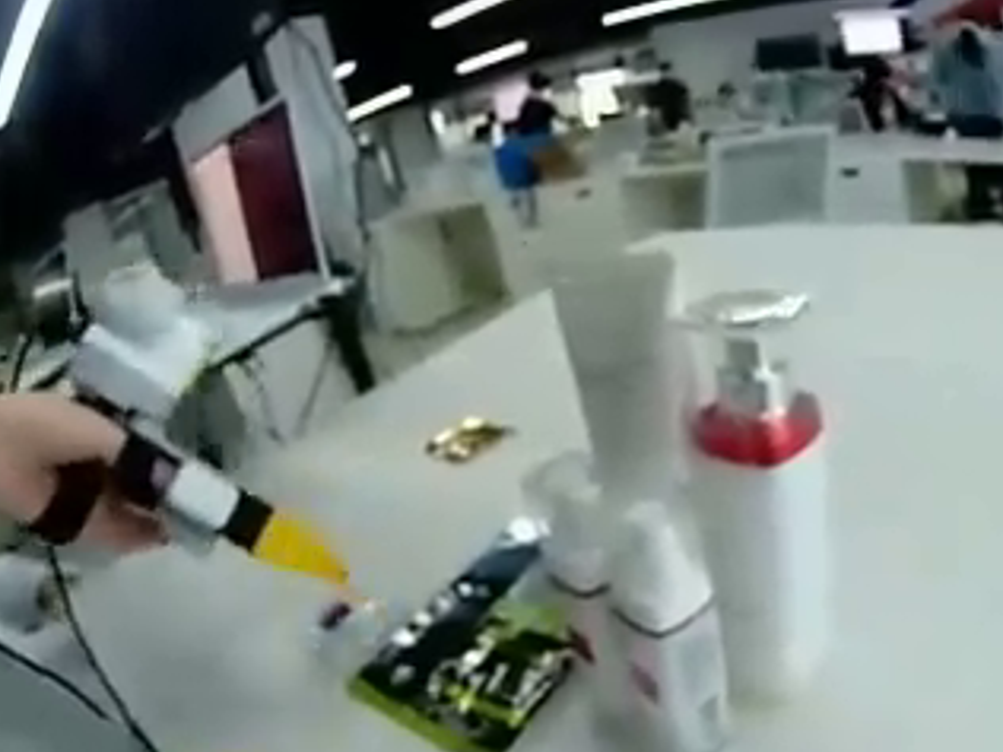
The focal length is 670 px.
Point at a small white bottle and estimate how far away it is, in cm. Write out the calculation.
Location: (668, 626)
Edge pixels: (618, 639), (719, 627)
Size in pixels = √((719 - 618)² + (639 - 627)²) = 102 px
Physical size ≈ 3.4 cm
Depth = focal length × physical size / size in pixels = 670 × 3.4 / 102 = 22.3 cm
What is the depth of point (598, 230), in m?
2.695
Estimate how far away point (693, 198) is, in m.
2.513
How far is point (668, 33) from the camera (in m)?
4.413
